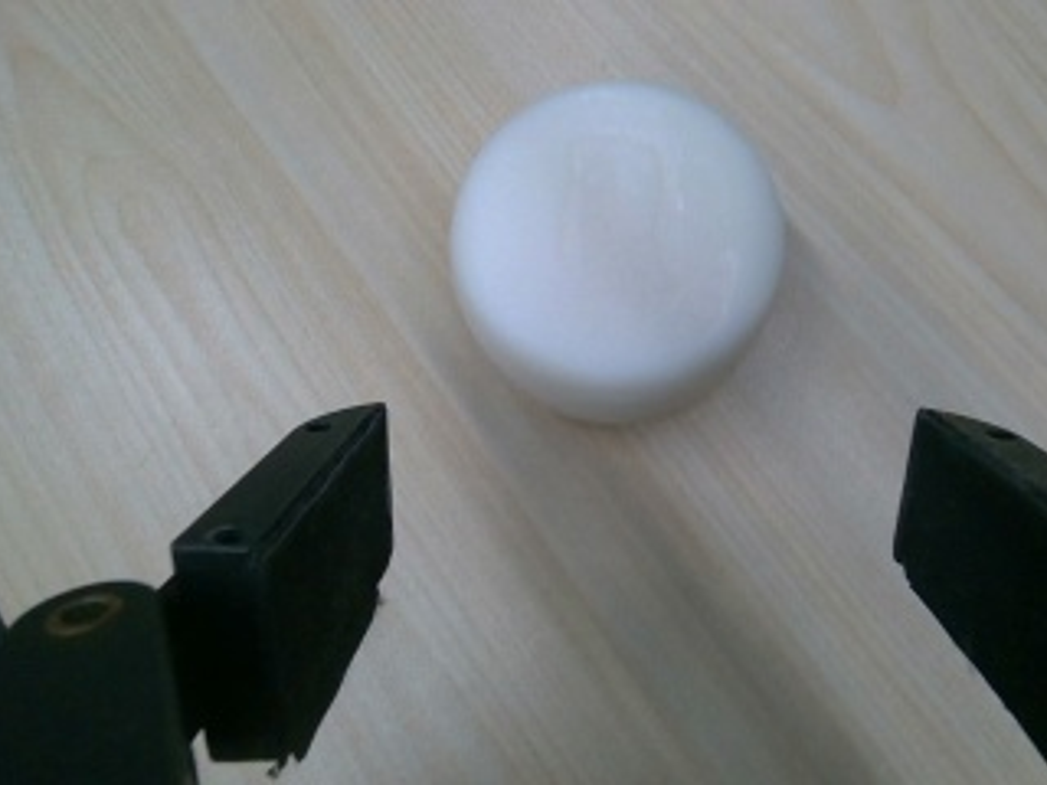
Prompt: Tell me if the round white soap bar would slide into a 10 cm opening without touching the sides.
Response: Yes.

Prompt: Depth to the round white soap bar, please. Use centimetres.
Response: 13 cm.

